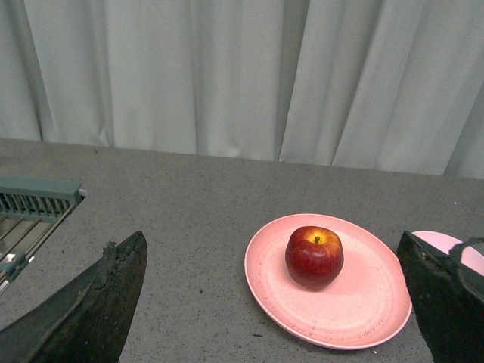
Input: Where the apple at column 314, row 259 currently is, that's where the plate at column 360, row 310 should go; what's the move in the camera's left/right, up/down and forward/back directions? (in cm)
Output: 6.5 left, 7.2 up and 1.8 back
Input: Is the apple at column 314, row 259 too wide to fit between gripper fingers that open to 4 cm?
Output: Yes
